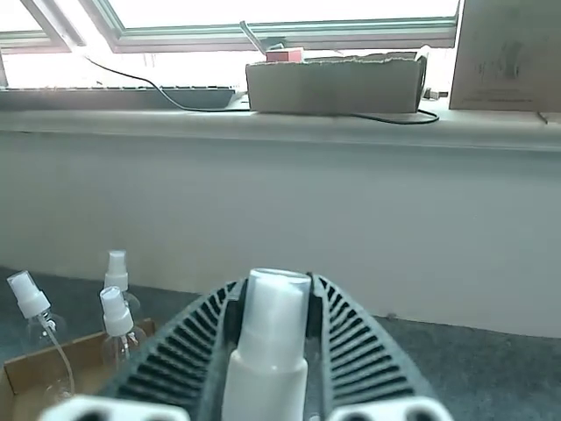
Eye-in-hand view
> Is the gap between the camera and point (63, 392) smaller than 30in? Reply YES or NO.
YES
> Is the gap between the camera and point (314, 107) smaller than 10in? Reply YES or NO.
NO
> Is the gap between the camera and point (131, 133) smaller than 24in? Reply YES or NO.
YES
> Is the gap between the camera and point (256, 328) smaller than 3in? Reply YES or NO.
NO
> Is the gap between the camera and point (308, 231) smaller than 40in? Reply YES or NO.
YES
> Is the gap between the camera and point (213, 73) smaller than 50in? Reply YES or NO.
YES
